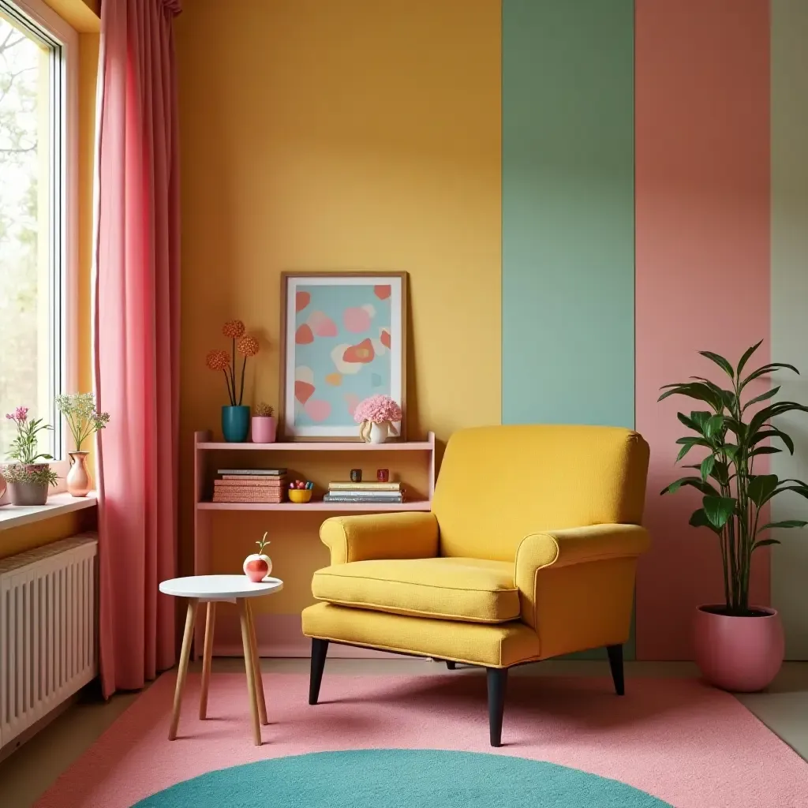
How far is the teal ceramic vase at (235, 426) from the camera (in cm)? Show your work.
Edge pixels: (235, 405), (235, 442)
Actual span ~ 15.0 cm
Span in the image = 442 - 405 = 37 px
Focal length ~ 960 px
Depth = focal length * actual span / span in the image = 960 * 15.0 / 37 = 389.2 cm
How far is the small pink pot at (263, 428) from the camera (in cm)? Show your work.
Edge pixels: (263, 416), (263, 443)
Actual span ~ 10.9 cm
Span in the image = 443 - 416 = 27 px
Depth = focal length * actual span / span in the image = 960 * 10.9 / 27 = 387.6 cm
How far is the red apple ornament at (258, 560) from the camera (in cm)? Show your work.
Edge pixels: (266, 531), (251, 582)
Actual span ~ 15.8 cm
Span in the image = sqrt((266 - 251)**2 + (582 - 531)**2) = 53 px
Depth = focal length * actual span / span in the image = 960 * 15.8 / 53 = 286.2 cm
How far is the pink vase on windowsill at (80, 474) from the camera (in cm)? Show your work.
Edge pixels: (78, 451), (78, 497)
Actual span ~ 15.6 cm
Span in the image = 497 - 451 = 46 px
Depth = focal length * actual span / span in the image = 960 * 15.6 / 46 = 325.6 cm
